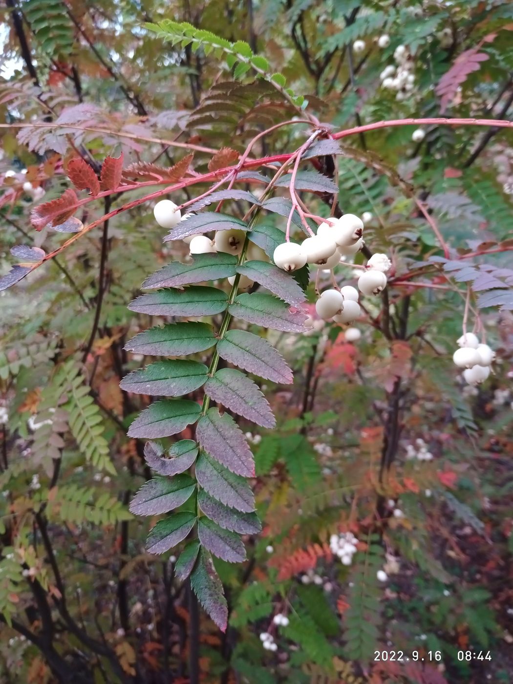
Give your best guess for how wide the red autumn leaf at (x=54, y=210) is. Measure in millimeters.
About 7 millimeters across.

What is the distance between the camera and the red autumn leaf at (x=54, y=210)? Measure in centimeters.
It's 16.7 centimeters away.

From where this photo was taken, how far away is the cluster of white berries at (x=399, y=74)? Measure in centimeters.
That's 41.3 centimeters.

